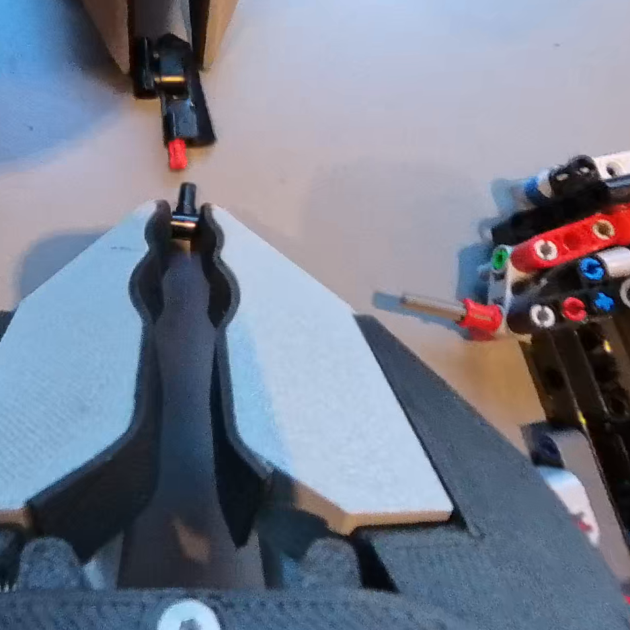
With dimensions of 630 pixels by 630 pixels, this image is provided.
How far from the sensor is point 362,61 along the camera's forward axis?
0.561 feet

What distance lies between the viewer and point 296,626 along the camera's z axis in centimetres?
5.5

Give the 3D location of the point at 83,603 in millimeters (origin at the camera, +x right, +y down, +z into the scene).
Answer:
(-22, 27, 51)

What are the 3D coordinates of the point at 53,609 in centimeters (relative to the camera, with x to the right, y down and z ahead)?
(-2.5, 2.8, 5.0)

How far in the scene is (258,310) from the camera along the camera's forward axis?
0.318 ft

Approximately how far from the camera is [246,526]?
136 millimetres

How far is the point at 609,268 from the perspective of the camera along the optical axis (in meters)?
0.147

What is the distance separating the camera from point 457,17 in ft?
0.599

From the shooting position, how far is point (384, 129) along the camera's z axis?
0.169 meters

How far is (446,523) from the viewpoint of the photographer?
7.3cm

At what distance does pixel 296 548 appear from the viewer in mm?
75
